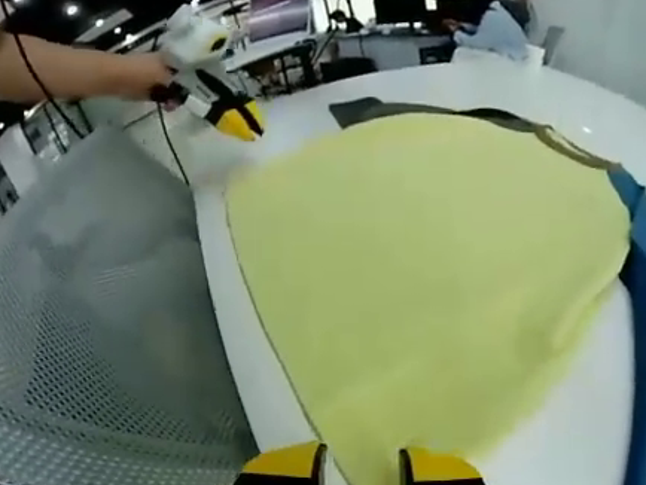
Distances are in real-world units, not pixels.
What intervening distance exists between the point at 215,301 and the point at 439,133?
31.5cm

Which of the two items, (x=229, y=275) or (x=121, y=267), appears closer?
(x=121, y=267)

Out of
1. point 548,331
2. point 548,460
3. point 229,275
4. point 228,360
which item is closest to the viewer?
point 548,460

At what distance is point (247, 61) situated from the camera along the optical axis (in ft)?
2.129

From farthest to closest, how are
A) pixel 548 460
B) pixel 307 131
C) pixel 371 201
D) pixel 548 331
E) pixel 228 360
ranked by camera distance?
pixel 307 131, pixel 371 201, pixel 228 360, pixel 548 331, pixel 548 460

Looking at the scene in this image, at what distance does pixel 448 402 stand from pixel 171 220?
0.314 metres

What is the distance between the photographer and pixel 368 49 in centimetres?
234.8

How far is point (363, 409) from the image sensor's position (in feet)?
0.472

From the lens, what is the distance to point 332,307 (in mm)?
201

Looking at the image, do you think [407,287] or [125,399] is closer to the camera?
[125,399]

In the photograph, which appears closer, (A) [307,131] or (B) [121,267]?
(B) [121,267]

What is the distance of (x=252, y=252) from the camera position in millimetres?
265

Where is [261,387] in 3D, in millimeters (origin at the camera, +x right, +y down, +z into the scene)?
(-38, 83, 168)

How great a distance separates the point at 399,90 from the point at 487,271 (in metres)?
0.508

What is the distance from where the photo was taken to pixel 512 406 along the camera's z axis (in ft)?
0.403

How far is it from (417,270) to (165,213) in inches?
10.65

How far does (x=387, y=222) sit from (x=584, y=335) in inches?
6.69

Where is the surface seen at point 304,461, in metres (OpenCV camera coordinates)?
(-0.007, 0.070, 0.083)

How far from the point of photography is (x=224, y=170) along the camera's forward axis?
430 mm

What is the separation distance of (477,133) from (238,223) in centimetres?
29.7

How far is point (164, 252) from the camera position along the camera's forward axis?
0.264 meters

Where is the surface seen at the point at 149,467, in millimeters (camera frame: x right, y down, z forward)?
(-74, 85, 89)

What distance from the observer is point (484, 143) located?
1.061ft
